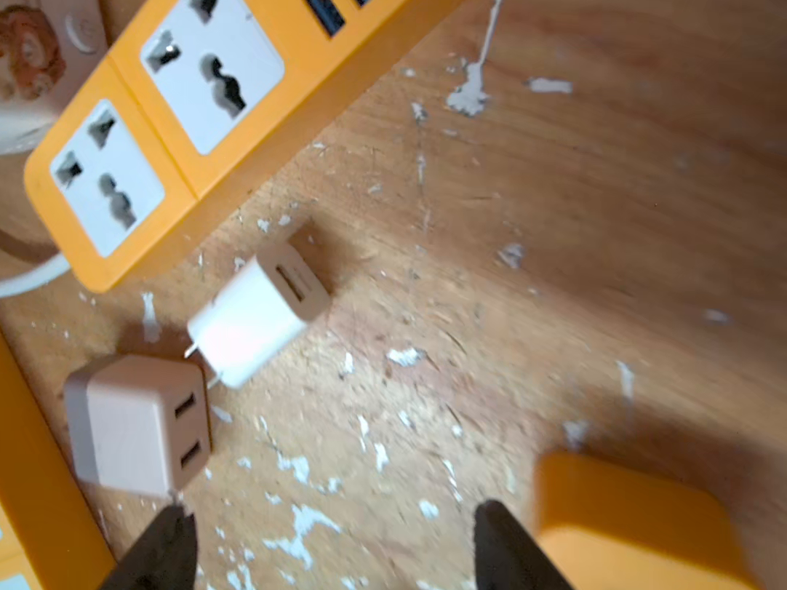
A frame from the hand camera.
Query: How wide do my fingers need to spread to hold the small white plug at pixel (x=257, y=313)?
Result: 2.5 cm or so.
Query: Whats the length of the small white plug at pixel (x=257, y=313)
Result: I make the small white plug at pixel (x=257, y=313) about 4.1 cm.
Query: What is the depth value of the small white plug at pixel (x=257, y=313)?
Result: 14.3 cm from the camera.
Query: What is the Euclidean distance between the orange socket strip at pixel (x=252, y=44) and the small white plug at pixel (x=257, y=313)?
Result: Close to 6.8 cm.
